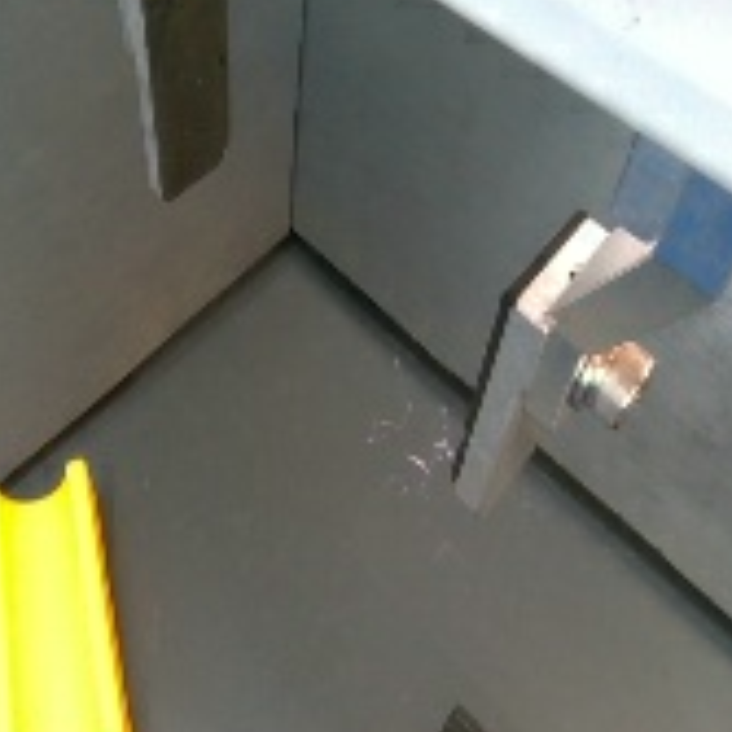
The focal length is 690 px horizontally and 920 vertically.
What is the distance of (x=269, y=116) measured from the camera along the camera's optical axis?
401 millimetres

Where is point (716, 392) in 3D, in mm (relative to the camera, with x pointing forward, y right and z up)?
(321, 152, -9)

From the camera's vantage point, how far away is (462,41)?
1.240 ft

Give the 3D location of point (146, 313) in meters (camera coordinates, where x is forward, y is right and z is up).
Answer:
(0.353, -0.115, 0.021)

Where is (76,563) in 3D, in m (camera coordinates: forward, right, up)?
(0.279, -0.125, -0.064)

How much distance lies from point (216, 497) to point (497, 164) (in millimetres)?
190

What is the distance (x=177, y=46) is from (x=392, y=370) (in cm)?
24.0

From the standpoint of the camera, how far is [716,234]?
0.092 meters

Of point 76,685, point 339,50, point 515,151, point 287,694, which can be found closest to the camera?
point 76,685

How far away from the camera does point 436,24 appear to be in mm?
385

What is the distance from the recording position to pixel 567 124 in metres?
0.354

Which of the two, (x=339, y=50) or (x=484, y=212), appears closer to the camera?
(x=484, y=212)

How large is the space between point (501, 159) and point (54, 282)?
0.228 meters

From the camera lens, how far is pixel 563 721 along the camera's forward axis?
290 millimetres

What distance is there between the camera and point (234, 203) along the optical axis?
0.386 m

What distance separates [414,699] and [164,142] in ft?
0.670

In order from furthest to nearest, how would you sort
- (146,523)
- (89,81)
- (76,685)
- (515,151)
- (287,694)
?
1. (515,151)
2. (89,81)
3. (146,523)
4. (287,694)
5. (76,685)

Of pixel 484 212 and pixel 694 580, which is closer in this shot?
pixel 694 580

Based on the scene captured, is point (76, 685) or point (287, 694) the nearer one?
point (76, 685)

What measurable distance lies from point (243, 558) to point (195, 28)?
0.659 ft

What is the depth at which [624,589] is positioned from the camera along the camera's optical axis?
0.325m

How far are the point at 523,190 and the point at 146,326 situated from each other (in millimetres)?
199

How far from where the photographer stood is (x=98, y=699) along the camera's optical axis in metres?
0.246
